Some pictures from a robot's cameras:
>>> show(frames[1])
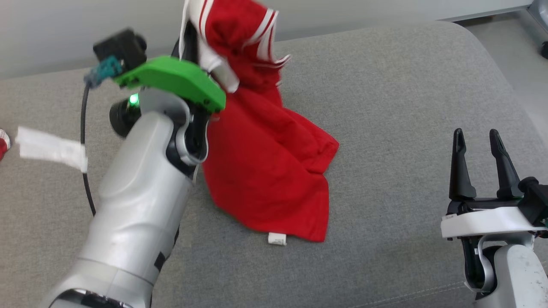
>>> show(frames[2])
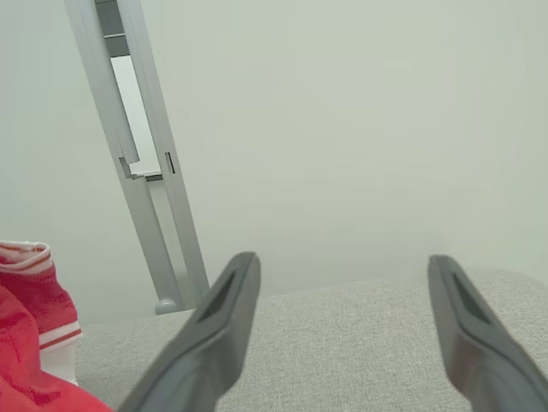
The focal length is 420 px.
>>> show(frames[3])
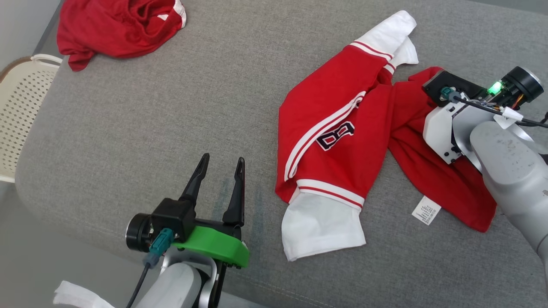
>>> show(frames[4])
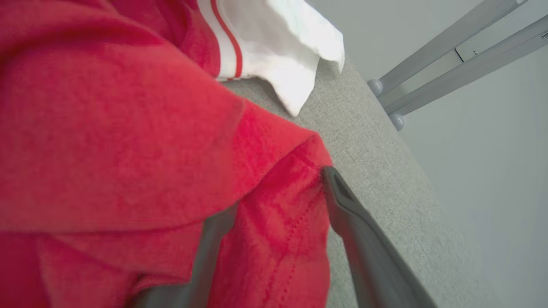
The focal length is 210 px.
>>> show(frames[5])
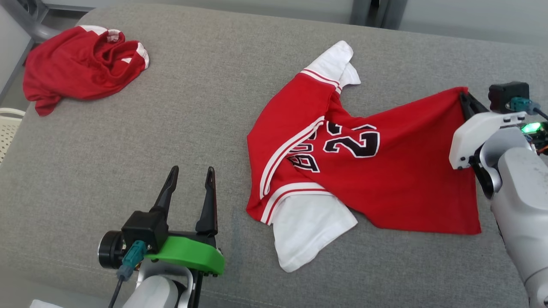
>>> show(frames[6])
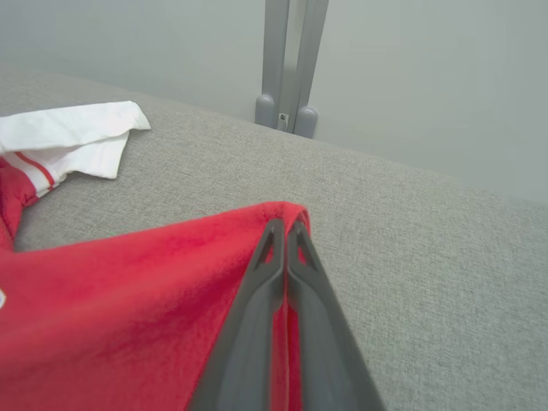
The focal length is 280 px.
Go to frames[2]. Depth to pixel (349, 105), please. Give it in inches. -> 27.7 in.
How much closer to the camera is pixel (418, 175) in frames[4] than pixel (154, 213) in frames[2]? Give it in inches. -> 21.6 in.
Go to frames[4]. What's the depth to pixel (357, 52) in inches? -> 20.1 in.
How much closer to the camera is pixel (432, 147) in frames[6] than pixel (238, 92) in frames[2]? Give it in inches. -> 6.2 in.
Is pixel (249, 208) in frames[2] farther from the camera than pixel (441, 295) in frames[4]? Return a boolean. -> True
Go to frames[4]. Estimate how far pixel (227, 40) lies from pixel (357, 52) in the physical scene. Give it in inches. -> 18.9 in.
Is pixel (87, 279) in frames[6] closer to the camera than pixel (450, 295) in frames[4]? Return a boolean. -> True
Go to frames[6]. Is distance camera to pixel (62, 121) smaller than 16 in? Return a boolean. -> True
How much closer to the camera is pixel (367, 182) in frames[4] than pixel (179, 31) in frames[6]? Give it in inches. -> 13.7 in.
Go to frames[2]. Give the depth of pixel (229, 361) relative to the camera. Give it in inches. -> 3.3 in.
